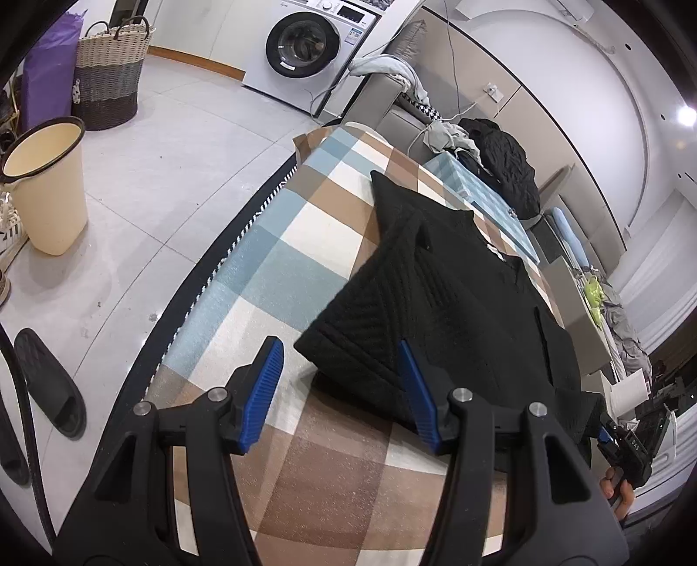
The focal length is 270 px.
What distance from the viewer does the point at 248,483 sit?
0.110m

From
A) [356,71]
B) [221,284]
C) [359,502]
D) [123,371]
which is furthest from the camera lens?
[356,71]

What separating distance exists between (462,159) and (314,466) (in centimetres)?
183.2

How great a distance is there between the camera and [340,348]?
158mm

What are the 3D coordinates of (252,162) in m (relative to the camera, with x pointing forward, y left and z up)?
(1.170, 0.432, 0.535)

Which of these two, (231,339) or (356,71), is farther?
(356,71)

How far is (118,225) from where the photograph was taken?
0.641 meters

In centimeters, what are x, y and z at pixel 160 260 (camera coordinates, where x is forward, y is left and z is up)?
(67.0, 54.1, 3.9)

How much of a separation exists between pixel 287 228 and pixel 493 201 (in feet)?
4.913

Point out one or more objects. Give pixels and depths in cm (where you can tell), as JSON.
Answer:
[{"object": "black slipper", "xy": [50, 383]}, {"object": "cream bucket", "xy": [46, 187]}, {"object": "woven basket", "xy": [109, 76]}, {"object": "washing machine", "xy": [305, 48], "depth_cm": 159.9}, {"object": "black knit garment", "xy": [436, 301]}]

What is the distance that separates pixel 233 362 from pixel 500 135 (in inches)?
91.16

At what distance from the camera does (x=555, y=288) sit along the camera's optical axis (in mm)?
893

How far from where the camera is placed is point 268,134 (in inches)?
55.46

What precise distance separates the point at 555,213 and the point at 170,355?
10.927 feet

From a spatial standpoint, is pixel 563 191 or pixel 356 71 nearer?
pixel 356 71

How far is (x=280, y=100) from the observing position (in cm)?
185.7

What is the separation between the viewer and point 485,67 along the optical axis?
1780mm

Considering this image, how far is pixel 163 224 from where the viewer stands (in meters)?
0.740
